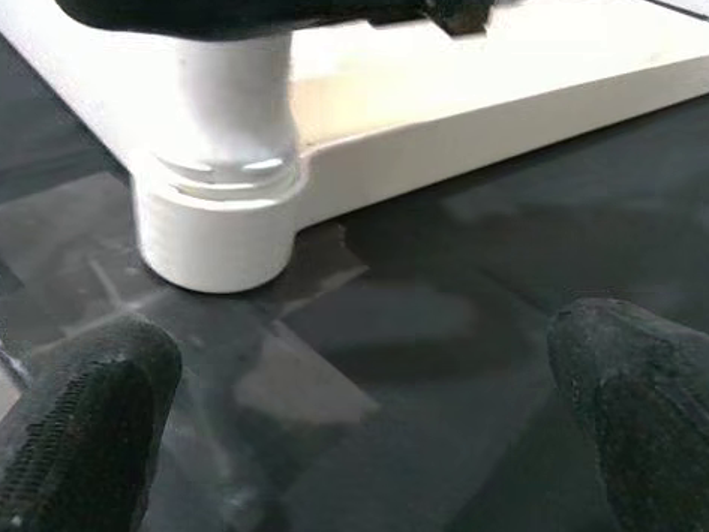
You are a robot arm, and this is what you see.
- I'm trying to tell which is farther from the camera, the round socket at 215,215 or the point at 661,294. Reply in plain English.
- Between the round socket at 215,215 and the point at 661,294, the object deeper in the scene is the point at 661,294.
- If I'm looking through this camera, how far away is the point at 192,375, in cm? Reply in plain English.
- The distance from the camera to the point at 192,375 is 17.2 cm.
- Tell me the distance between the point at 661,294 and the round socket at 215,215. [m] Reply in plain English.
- As the crow flies, the point at 661,294 to the round socket at 215,215 is 0.183 m.
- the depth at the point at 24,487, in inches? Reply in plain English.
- From where the picture was taken, the point at 24,487 is about 2.4 in away.
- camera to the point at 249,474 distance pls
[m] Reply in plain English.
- Seen from the camera, the point at 249,474 lies at a depth of 0.152 m.
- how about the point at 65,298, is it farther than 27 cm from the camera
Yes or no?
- No.
